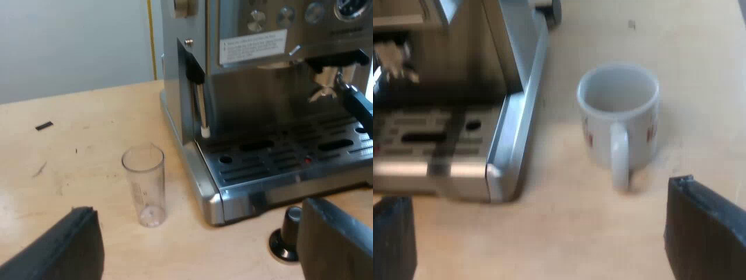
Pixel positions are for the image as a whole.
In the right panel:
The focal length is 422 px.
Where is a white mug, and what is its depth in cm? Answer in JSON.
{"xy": [618, 117], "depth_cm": 40.3}
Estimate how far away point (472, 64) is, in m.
0.497
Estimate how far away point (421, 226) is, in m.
0.469
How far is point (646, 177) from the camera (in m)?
0.460
